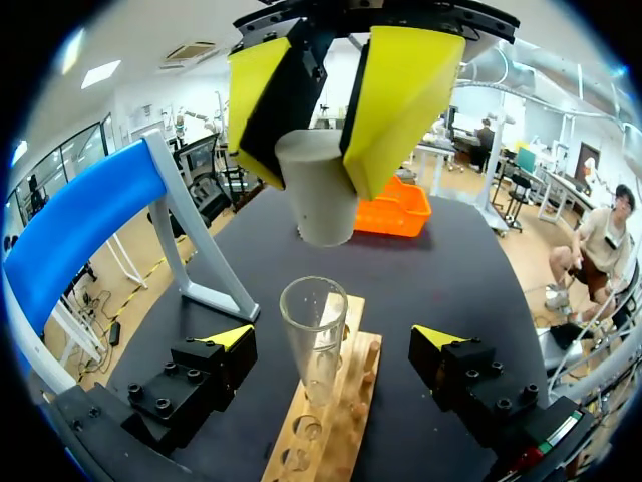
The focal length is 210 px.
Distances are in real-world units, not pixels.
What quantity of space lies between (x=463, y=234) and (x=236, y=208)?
7.233ft

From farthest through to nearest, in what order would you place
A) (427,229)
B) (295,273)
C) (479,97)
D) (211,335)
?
1. (479,97)
2. (427,229)
3. (295,273)
4. (211,335)

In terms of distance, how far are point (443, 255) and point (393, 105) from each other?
0.40 m

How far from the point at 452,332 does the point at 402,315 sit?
0.08 m

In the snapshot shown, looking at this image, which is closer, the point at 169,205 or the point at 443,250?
the point at 169,205

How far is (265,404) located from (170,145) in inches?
199.20

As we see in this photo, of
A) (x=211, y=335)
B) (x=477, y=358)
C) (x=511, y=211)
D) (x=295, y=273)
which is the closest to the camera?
(x=477, y=358)

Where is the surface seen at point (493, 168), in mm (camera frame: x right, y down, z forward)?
(1705, -876, 1640)

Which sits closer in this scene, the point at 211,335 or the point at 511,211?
the point at 211,335

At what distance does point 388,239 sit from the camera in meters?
0.43

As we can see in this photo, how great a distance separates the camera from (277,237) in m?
0.44

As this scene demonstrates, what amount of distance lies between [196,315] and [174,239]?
12.7 centimetres

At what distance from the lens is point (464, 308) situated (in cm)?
28.9

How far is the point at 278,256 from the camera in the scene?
15.52 inches

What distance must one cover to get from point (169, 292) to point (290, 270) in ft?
0.81

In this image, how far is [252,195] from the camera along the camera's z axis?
2.33m

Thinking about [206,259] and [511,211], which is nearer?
[206,259]

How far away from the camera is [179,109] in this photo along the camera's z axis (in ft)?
5.12

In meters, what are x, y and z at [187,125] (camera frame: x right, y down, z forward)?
(-1.790, -1.568, 1.841)

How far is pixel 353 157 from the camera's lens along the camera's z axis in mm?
60

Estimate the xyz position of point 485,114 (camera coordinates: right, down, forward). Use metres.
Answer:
(3.666, -3.252, 3.284)

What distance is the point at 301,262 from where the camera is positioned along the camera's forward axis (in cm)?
38.1

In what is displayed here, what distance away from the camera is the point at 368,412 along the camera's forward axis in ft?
0.61
